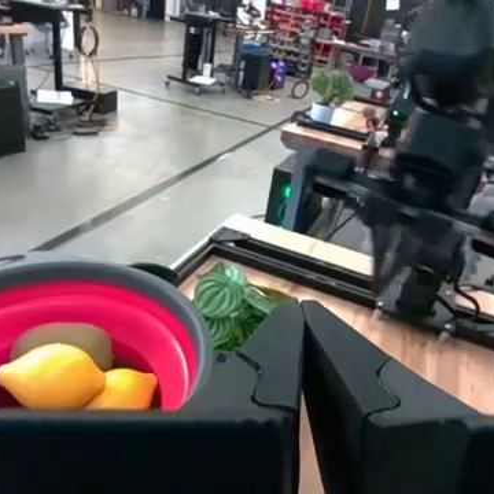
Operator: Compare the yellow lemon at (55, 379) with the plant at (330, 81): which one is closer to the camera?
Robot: The yellow lemon
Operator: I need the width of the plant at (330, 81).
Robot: 17.8 cm
